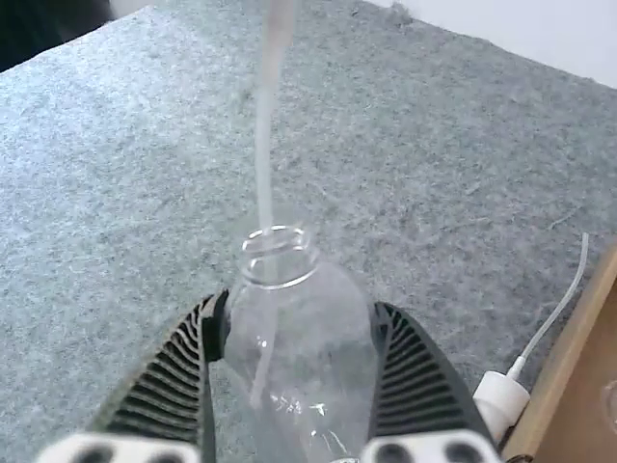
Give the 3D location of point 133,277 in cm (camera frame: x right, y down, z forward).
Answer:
(-12.1, 3.4, 31.0)

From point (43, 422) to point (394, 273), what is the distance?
0.233 m

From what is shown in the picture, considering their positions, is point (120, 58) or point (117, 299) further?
point (120, 58)

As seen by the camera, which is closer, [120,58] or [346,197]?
[346,197]

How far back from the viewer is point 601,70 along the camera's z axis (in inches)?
14.74

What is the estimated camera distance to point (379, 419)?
87mm

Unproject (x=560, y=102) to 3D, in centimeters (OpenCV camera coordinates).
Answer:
(21.6, -10.7, 37.2)

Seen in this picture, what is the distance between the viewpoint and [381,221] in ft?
1.072

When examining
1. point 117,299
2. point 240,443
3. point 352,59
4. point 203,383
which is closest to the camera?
point 203,383

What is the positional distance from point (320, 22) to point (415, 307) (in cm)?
37.1

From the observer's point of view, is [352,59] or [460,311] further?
[352,59]

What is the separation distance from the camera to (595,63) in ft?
1.229

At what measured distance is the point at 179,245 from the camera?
1.064ft

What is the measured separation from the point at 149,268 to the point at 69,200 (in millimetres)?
117

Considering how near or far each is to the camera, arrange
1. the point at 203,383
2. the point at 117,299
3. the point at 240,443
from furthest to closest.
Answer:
the point at 117,299 > the point at 240,443 > the point at 203,383

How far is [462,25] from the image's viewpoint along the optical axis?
0.445 m

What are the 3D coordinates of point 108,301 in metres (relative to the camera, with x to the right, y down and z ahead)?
(-0.135, 0.050, 0.301)

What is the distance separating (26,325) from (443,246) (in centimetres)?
29.3

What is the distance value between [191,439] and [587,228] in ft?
1.032

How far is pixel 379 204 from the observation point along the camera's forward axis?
13.25 inches

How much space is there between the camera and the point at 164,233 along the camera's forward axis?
1.095 ft

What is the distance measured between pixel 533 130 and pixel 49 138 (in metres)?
0.440

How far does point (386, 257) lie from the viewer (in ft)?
1.009
